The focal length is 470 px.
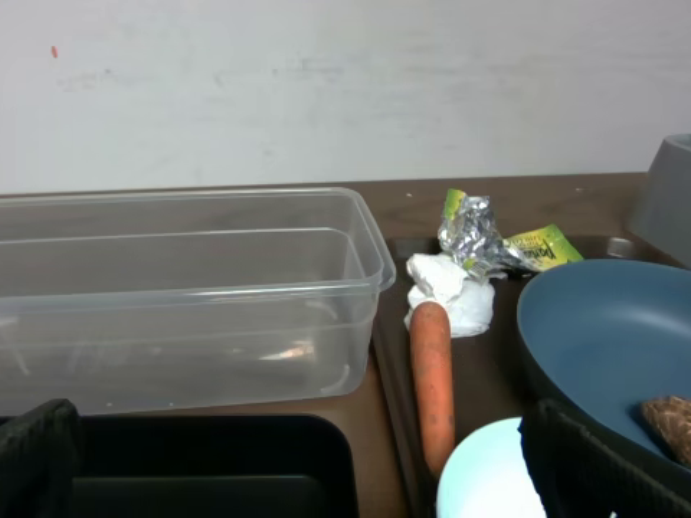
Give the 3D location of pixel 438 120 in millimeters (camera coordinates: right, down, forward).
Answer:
(116, -176, 604)

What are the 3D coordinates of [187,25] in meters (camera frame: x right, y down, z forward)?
(-0.172, -0.255, 0.494)

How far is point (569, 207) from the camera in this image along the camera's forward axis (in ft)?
1.93

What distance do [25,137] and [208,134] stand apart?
215mm

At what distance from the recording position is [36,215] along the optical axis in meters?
0.33

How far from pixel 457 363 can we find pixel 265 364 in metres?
0.14

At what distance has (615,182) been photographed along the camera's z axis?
26.25 inches

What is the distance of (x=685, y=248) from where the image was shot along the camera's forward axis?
48.0cm

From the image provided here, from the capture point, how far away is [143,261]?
1.167 feet

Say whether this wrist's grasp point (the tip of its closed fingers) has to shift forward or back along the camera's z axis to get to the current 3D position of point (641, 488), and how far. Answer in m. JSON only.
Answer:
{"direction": "back", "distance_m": 0.026}

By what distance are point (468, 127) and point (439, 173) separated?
6.8 centimetres

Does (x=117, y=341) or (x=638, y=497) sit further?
(x=117, y=341)

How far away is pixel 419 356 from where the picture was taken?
317 mm

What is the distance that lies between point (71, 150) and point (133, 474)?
0.44 m

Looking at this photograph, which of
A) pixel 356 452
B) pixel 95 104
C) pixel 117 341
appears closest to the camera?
pixel 117 341

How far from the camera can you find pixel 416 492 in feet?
0.83

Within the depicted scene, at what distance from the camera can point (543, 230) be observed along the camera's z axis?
0.48 metres

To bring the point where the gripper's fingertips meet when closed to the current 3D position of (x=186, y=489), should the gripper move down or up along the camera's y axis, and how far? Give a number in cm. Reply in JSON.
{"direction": "down", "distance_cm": 9.1}

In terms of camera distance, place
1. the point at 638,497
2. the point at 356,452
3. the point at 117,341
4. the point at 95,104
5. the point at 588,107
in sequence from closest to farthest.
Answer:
the point at 638,497 → the point at 117,341 → the point at 356,452 → the point at 95,104 → the point at 588,107

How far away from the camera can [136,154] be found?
0.55m

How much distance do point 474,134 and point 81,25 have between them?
48.1 cm

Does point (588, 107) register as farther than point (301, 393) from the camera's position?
Yes

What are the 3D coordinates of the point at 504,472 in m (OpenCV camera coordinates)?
(0.076, 0.103, 0.231)

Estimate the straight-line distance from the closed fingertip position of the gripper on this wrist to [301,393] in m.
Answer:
0.21

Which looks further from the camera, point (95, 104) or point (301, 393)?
point (95, 104)

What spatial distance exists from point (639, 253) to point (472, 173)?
0.764 feet

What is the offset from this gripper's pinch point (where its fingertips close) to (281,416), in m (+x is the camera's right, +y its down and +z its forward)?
(-0.025, 0.048, 0.147)
